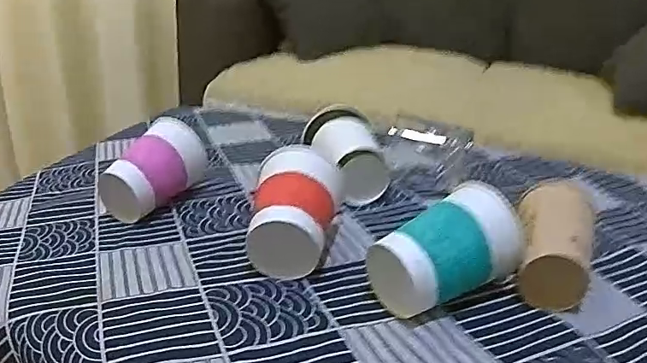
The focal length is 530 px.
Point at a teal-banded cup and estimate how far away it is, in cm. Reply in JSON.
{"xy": [465, 242], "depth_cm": 32.9}
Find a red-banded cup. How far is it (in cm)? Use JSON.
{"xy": [299, 189], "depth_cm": 38.3}
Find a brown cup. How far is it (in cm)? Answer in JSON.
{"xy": [555, 212], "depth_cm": 35.6}
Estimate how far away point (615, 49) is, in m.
1.121
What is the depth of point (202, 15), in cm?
107.3
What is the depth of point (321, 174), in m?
0.405
